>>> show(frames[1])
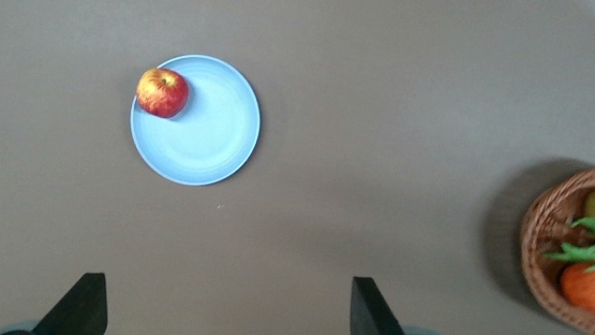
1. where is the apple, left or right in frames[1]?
left
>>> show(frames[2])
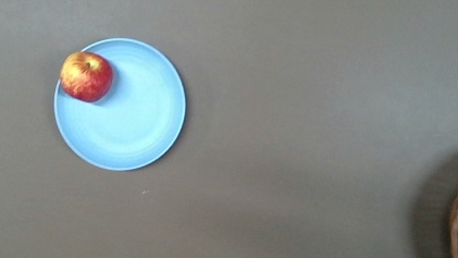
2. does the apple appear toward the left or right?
left
